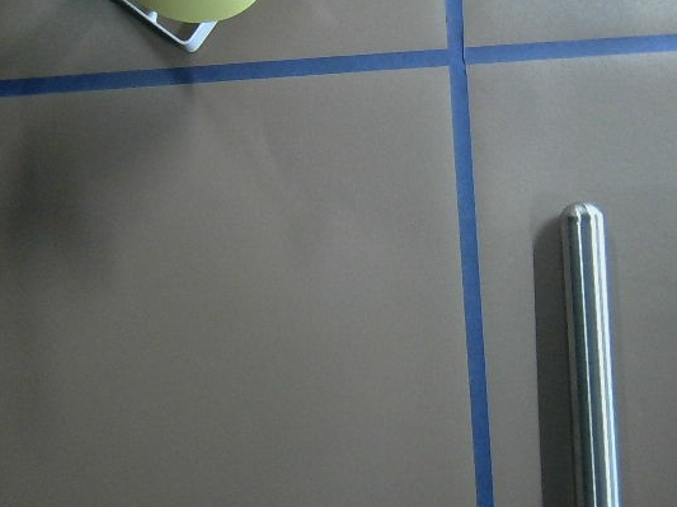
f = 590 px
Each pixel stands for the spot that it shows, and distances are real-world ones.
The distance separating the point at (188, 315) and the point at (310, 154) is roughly 11.7 cm.
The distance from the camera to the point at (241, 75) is 34.4 cm.
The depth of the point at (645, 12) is 34.1 cm.
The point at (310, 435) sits 34.1 cm from the camera.
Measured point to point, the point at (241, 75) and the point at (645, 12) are 23.6 cm apart.
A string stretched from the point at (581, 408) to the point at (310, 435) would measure 15.3 cm.
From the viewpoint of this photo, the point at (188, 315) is 34.2 cm away.
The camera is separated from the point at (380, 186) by 34.2 cm.
